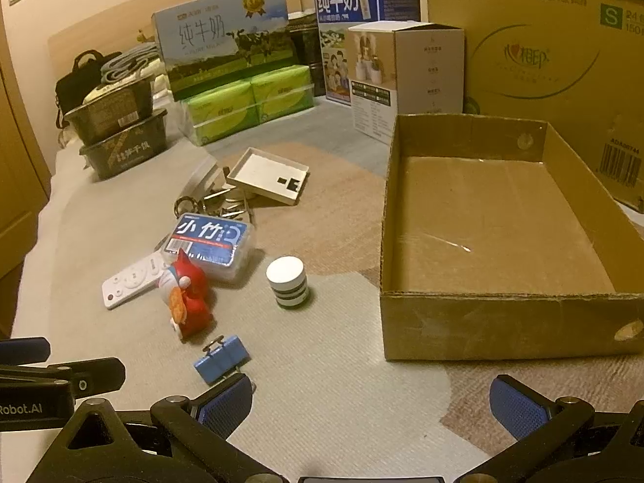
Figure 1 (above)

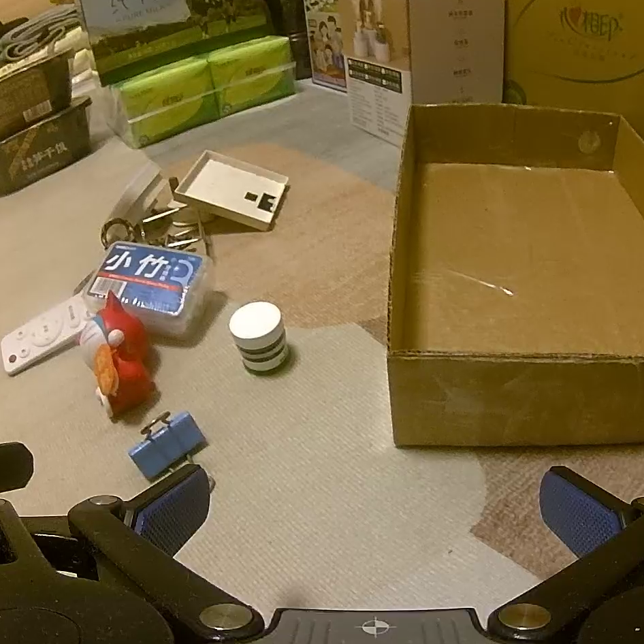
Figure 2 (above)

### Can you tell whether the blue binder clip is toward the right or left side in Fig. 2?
left

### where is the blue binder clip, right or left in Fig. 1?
left

